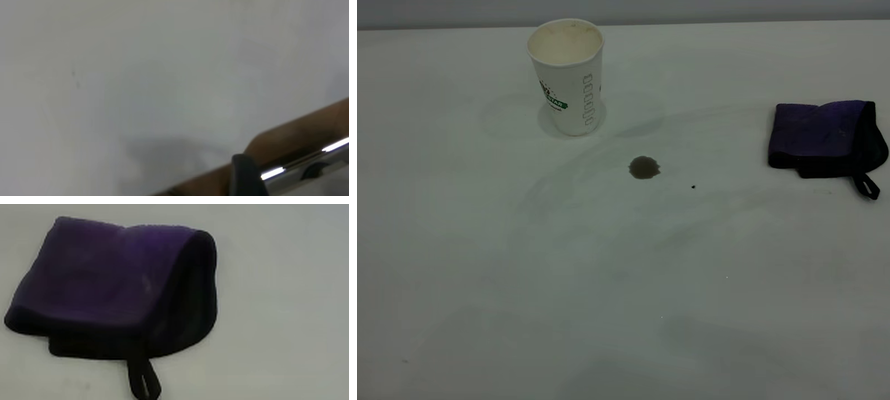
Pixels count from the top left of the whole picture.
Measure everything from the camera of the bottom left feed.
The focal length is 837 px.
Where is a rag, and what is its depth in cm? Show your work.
Pixel: (112, 287)
Edges: (42, 245), (206, 336)
Span in pixels = sqrt((206 - 42)^2 + (336 - 245)^2) = 188 px
Actual span: about 13.8 cm
Depth = focal length * actual span / span in pixels = 837 * 13.8 / 188 = 61.4 cm
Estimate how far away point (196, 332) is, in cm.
57.0
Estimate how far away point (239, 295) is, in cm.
58.9
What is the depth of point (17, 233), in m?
0.62
